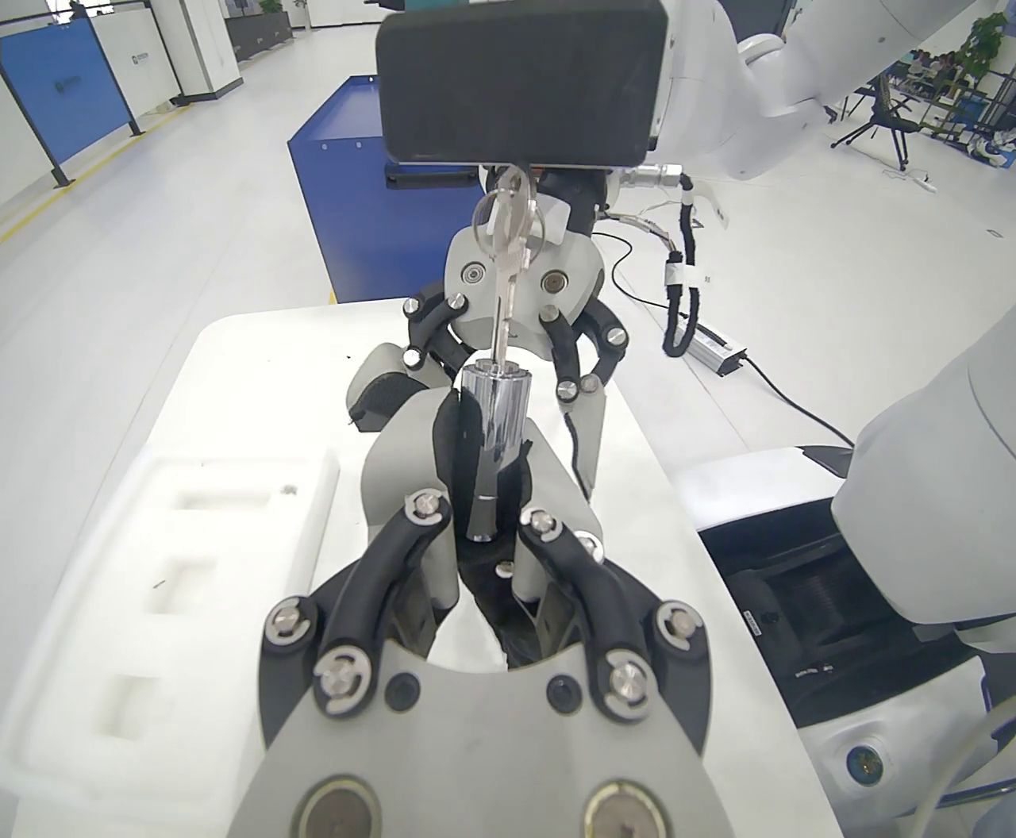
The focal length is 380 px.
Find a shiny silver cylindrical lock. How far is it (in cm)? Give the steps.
Position in the image: (498, 388)
Opposite edges: (496, 364), (496, 536)
Size in the image = 536 - 364 = 172 px
Actual size ≈ 5.1 cm
Distance = focal length * actual size / size in the image = 380 * 5.1 / 172 = 11.3 cm
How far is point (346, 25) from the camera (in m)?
5.501
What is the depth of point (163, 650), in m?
0.275
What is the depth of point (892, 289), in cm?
184.0
